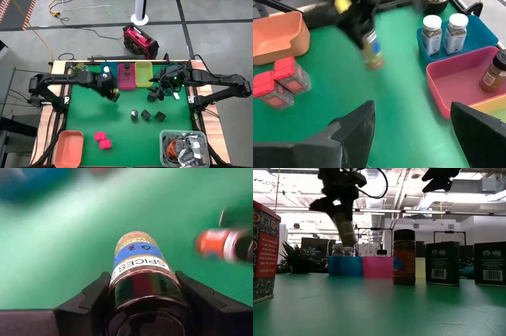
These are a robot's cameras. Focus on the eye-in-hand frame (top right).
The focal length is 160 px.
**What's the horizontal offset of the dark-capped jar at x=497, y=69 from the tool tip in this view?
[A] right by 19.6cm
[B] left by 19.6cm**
A

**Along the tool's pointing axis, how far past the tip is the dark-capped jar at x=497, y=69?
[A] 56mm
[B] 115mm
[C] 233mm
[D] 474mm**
C

